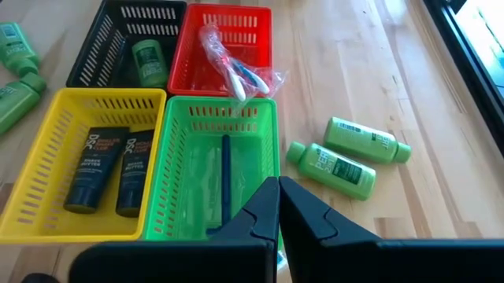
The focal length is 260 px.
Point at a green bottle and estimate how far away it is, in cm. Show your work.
Location: (148, 58)
Opposite edges: (137, 68), (166, 61)
Span in the image = √((166 − 137)² + (68 − 61)²) = 30 px
Actual span ≈ 3.7 cm
Depth = focal length × actual span / span in the image = 260 × 3.7 / 30 = 32.1 cm
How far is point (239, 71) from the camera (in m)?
0.276
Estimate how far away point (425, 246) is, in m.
0.035
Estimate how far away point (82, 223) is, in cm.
25.2
